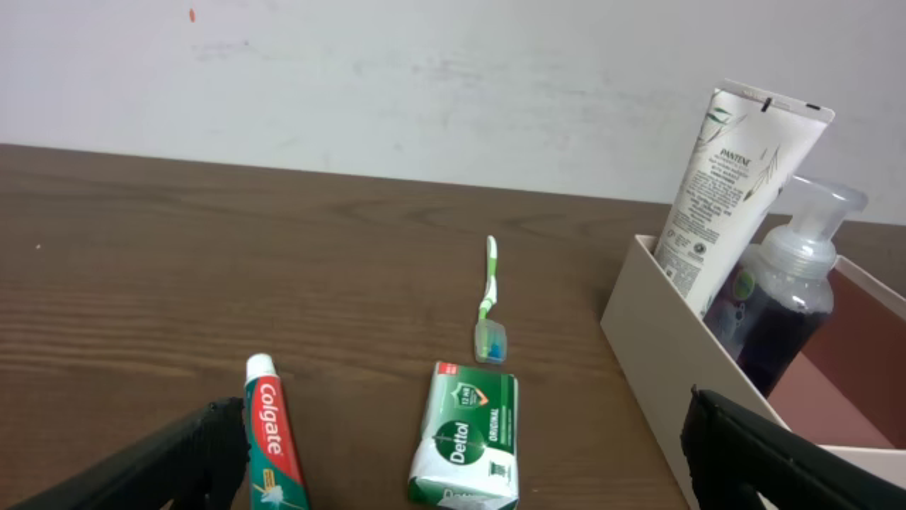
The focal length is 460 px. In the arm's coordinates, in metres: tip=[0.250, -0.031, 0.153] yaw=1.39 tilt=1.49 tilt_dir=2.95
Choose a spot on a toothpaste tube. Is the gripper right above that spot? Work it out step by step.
Toothpaste tube: at (278, 490)
Where the gripper would land: below the image
Offset right in the image ≈ -0.064 m
Offset up in the image ≈ 0.070 m
Image right, in the arm's axes = (cos(yaw), sin(yaw)) = (cos(1.39), sin(1.39)) = (0.180, 0.984)
Image up, in the arm's axes = (-sin(yaw), cos(yaw)) = (-0.984, 0.180)
Move = offset right * image right + offset up * image up = -0.064 * (0.180, 0.984) + 0.070 * (-0.984, 0.180) = (-0.080, -0.050) m
New position = tip + move = (0.250, -0.031) + (-0.080, -0.050) = (0.170, -0.081) m
Length of the move = sqrt((-0.080)^2 + (-0.050)^2) = 0.094 m
Lined up (within 0.02 m)? 0.094 >= 0.02, so no
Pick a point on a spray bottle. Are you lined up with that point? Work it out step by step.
Spray bottle: at (772, 306)
Where the gripper would land: below the image
Offset right in the image ≈ 0.221 m
Offset up in the image ≈ 0.175 m
Image right, in the arm's axes = (cos(yaw), sin(yaw)) = (cos(1.39), sin(1.39)) = (0.180, 0.984)
Image up, in the arm's axes = (-sin(yaw), cos(yaw)) = (-0.984, 0.180)
Move = offset right * image right + offset up * image up = 0.221 * (0.180, 0.984) + 0.175 * (-0.984, 0.180) = (-0.132, 0.249) m
New position = tip + move = (0.250, -0.031) + (-0.132, 0.249) = (0.118, 0.218) m
Length of the move = sqrt((-0.132)^2 + 0.249^2) = 0.282 m
Lined up (within 0.02 m)? 0.282 >= 0.02, so no
